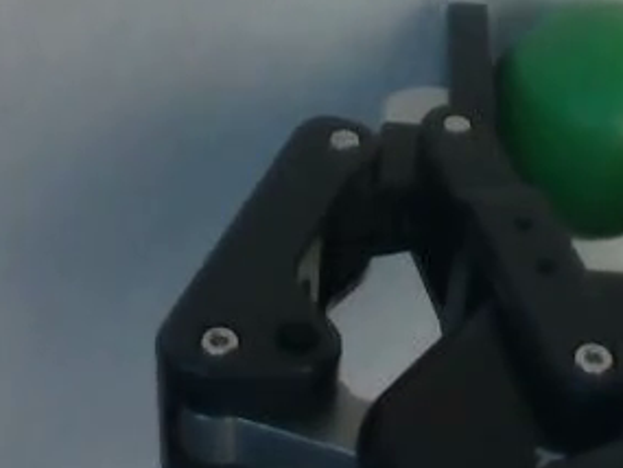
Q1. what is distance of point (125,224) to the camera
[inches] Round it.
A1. 11 inches

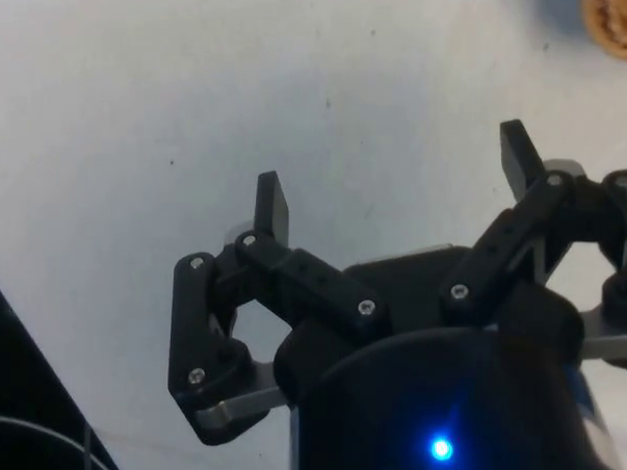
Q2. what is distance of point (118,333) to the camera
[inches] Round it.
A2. 21 inches

